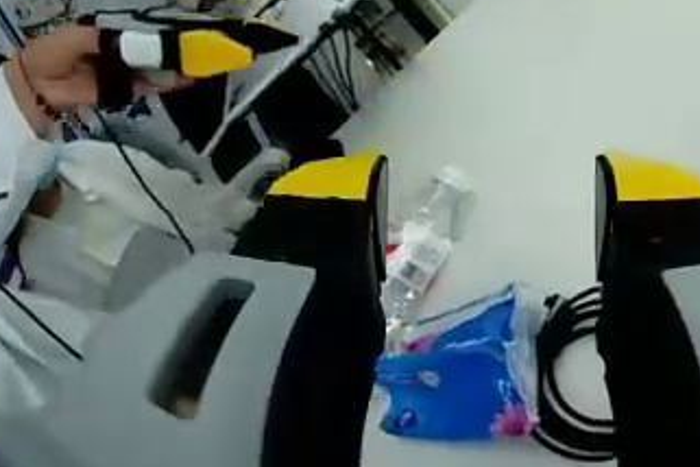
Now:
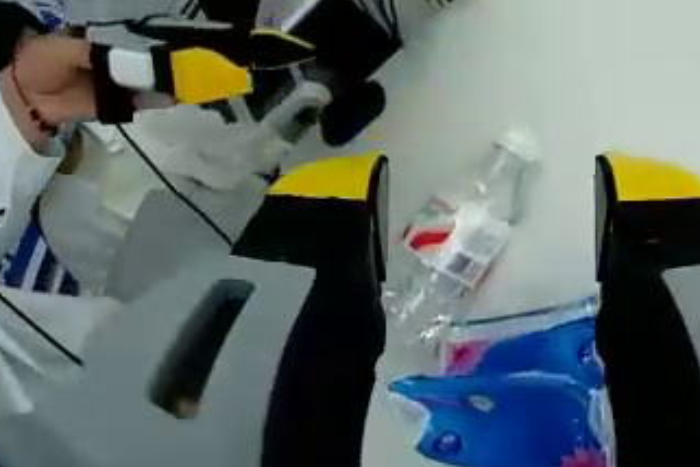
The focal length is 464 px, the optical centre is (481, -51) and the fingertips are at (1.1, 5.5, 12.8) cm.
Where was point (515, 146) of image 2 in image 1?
[451, 179]
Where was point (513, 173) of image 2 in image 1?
[450, 201]
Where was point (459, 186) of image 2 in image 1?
[408, 211]
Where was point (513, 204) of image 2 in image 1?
[452, 225]
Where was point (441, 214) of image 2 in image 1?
[392, 231]
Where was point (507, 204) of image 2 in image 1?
[446, 225]
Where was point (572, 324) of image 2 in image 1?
[495, 307]
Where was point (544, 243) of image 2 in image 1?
[481, 257]
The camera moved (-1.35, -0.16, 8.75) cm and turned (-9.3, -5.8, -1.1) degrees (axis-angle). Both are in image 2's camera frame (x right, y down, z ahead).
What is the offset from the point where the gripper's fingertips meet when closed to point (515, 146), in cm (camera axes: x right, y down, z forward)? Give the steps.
In image 1: (451, 179)
Lens distortion: too large to triangulate
Depth by eye: about 29.5 cm
Right of the camera: about 2.3 cm
Down from the camera: about 13.4 cm
From the fingertips = (right, down, depth) - fingertips = (2.3, 13.4, 29.5) - (1.1, 5.5, 12.8) = (1.2, 7.9, 16.7) cm
Is that point where the fingertips would close? no
